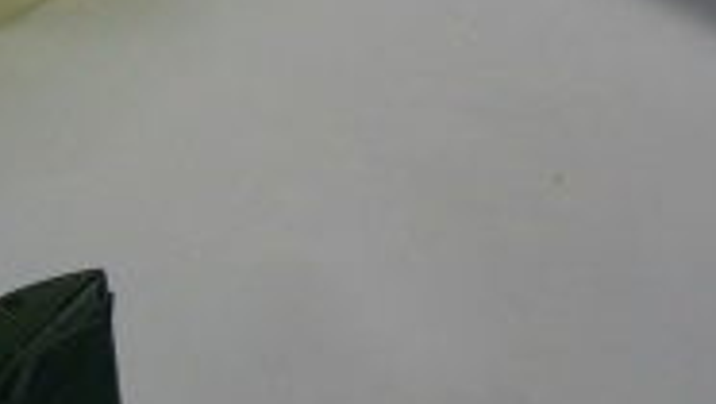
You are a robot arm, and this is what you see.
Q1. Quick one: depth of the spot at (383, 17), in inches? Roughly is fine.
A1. Depth: 8 in.

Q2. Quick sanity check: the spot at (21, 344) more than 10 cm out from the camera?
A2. Nope.

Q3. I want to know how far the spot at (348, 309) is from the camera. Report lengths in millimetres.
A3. Estimated at 165 mm.

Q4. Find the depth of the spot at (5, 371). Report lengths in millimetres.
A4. About 72 mm from the camera.

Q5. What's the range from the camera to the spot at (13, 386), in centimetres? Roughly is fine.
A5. 7 cm.

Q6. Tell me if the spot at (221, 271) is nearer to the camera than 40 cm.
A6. Yep.

